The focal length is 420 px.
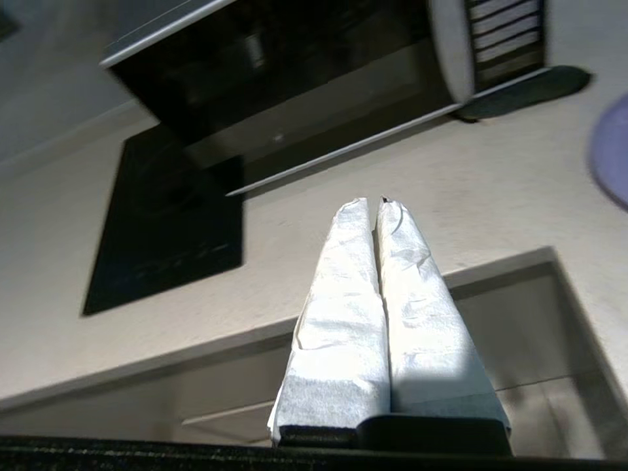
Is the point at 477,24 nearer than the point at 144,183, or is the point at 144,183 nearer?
the point at 477,24

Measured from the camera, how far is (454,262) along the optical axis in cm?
49.0

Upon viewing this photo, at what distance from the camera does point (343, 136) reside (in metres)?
0.592

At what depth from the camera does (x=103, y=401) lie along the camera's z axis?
29.63 inches

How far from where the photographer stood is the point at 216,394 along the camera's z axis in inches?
30.94

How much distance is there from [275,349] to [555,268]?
1.321 ft

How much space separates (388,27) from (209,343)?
45.6 cm

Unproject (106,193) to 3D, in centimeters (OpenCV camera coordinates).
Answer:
(-42.9, -8.7, 88.2)

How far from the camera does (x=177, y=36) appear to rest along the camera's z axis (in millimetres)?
457

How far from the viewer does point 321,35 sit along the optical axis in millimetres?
470

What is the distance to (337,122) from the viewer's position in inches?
22.45

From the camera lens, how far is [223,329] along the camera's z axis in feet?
1.890

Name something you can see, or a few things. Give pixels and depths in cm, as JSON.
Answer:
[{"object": "microwave", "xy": [302, 72], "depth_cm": 50.6}]

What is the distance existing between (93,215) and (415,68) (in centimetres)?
68.4

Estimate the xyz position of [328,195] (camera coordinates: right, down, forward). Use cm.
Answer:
(2.2, -5.9, 62.2)

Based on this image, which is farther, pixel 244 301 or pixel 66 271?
pixel 66 271

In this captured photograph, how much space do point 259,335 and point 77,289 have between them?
39.4 cm

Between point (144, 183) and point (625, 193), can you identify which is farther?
point (144, 183)
